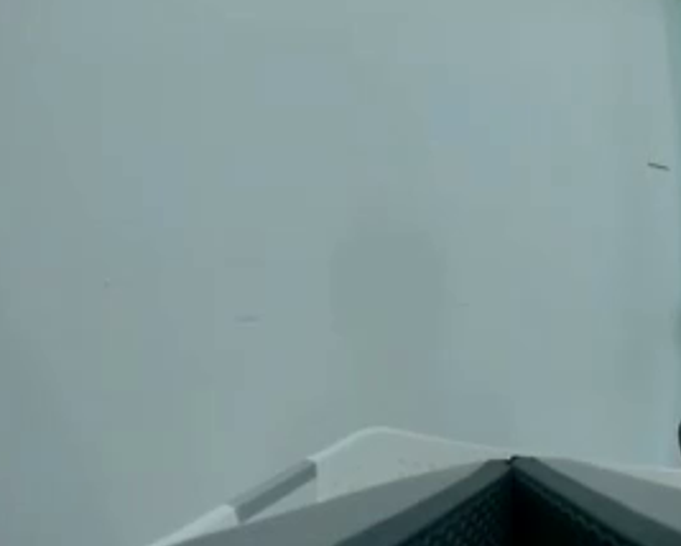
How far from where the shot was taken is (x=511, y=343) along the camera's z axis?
79.8 centimetres

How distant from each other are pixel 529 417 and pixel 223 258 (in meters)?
0.745

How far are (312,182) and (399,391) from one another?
45.4 cm

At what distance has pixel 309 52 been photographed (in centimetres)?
76.8

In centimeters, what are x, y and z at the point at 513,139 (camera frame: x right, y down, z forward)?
(37.2, -31.2, 78.5)

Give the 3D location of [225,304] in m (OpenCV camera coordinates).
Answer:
(-0.218, 0.059, 0.779)

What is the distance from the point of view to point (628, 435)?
815 mm

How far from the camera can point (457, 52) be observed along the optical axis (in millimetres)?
774

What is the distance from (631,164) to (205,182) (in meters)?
1.010

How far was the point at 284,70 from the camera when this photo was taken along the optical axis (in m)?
0.769

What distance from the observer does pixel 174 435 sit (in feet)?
2.565

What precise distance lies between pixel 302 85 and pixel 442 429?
0.775 meters

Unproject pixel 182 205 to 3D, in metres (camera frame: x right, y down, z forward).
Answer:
(-0.304, -0.124, 0.773)

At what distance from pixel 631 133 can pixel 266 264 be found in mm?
960

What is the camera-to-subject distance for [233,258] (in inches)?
30.61

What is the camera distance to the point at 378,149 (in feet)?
2.558

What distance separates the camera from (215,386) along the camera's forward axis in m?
0.781

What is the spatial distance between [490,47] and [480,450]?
85.8cm
